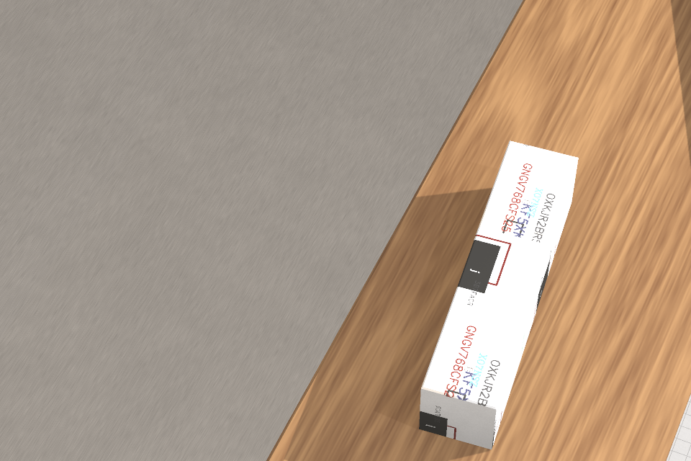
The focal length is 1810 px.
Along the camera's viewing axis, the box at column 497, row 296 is 97 cm out.
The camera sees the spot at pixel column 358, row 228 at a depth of 220 cm.
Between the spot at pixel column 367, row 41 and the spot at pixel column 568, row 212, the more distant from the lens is the spot at pixel column 367, row 41.
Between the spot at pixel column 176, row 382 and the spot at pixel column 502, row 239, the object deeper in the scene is the spot at pixel column 176, row 382.
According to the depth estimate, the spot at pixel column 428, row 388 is 94 cm from the camera.
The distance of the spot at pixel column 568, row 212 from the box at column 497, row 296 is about 11 cm.
